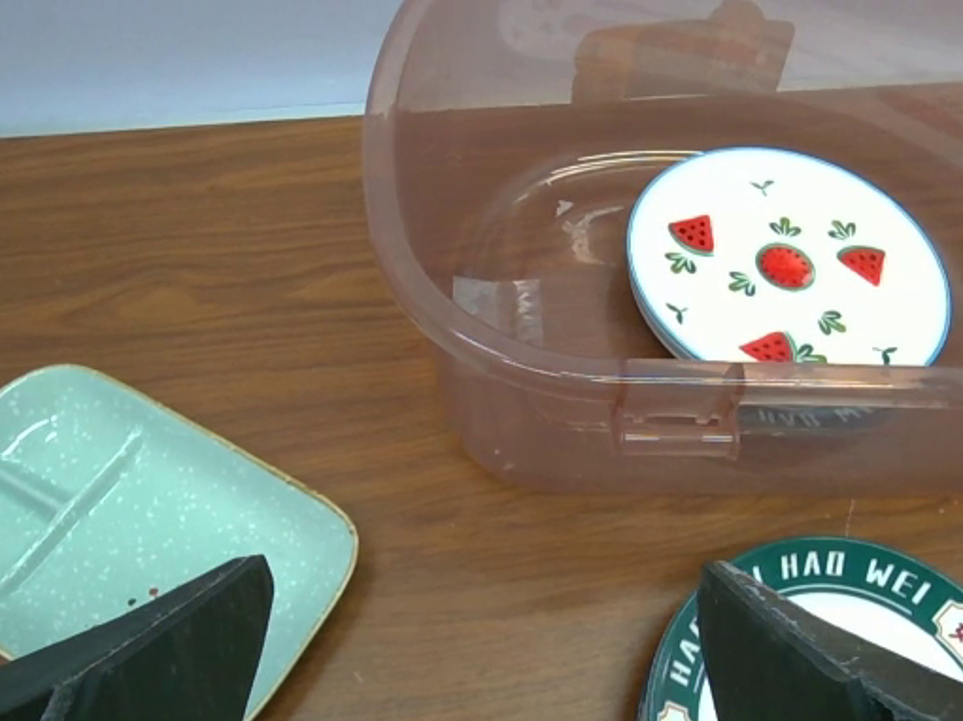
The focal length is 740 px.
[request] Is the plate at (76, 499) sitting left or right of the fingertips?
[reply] left
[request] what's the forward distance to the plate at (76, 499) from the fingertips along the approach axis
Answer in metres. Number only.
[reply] 0.152
